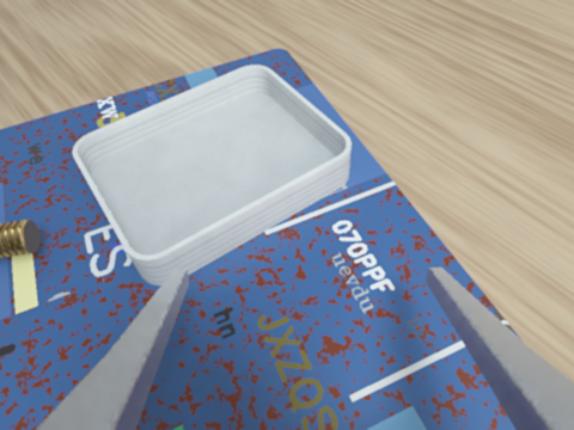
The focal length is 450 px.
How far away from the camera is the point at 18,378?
178mm

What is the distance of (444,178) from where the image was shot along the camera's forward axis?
0.753 feet

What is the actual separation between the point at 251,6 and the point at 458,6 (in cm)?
15.3

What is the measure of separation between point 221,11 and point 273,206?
0.686 ft

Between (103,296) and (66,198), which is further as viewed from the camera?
(66,198)

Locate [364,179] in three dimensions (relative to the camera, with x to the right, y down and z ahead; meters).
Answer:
(0.039, -0.018, 0.231)

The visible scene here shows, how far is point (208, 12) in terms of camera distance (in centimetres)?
34.4

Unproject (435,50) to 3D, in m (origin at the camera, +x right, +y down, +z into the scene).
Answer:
(0.098, -0.108, 0.298)

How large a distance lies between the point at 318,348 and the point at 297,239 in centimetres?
5.3

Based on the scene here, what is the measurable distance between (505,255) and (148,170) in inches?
7.03

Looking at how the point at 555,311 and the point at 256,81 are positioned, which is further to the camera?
the point at 256,81

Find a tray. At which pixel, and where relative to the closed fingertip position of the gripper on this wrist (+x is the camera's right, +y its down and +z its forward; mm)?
[212,169], offset (-47, -45, 78)

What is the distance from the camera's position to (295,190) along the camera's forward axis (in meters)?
0.208

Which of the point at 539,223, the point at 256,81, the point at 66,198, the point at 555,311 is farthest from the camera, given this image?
the point at 256,81

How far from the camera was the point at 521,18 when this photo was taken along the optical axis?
31.6 cm

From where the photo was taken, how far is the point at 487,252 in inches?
7.93

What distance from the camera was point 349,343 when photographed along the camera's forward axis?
7.04 inches

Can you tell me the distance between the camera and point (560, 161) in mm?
232
